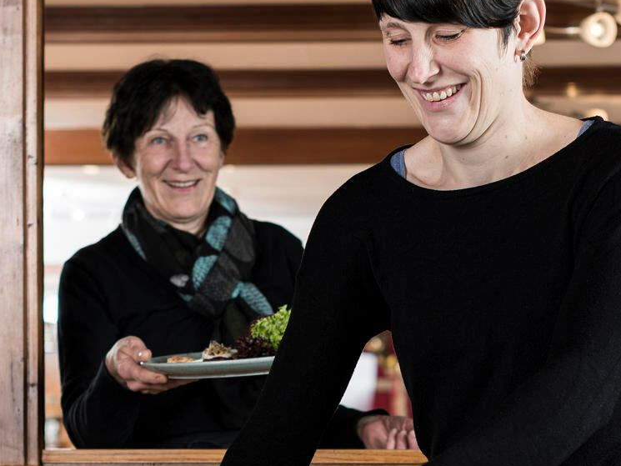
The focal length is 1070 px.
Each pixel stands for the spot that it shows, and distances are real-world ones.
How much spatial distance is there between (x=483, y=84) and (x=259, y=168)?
5506 millimetres

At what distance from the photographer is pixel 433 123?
3.64 ft

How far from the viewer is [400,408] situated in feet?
19.5

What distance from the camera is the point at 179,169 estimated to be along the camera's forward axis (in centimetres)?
225

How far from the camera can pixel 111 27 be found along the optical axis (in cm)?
438

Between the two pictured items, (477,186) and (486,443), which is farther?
(477,186)

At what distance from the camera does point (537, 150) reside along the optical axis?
1123mm

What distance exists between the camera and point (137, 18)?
14.2ft

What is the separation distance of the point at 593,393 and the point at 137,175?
1.53 m

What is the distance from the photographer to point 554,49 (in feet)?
16.1

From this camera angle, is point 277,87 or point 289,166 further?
point 289,166

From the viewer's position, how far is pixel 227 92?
5271 mm

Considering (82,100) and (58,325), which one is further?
(82,100)

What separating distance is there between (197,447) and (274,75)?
11.0ft

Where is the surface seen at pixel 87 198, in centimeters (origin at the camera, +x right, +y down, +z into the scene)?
(-140, -22, 673)

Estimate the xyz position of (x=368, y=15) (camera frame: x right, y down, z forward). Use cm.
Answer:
(23, -87, 427)

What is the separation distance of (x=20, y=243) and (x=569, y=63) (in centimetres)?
373

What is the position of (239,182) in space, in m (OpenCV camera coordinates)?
(-0.48, -0.35, 7.30)

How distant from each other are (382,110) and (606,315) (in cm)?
495

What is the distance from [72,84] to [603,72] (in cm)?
261

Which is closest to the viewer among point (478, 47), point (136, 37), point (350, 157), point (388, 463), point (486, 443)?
point (486, 443)

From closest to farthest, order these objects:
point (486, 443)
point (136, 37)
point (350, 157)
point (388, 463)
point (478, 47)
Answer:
point (486, 443) < point (478, 47) < point (388, 463) < point (136, 37) < point (350, 157)

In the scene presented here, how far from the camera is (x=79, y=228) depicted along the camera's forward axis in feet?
15.4
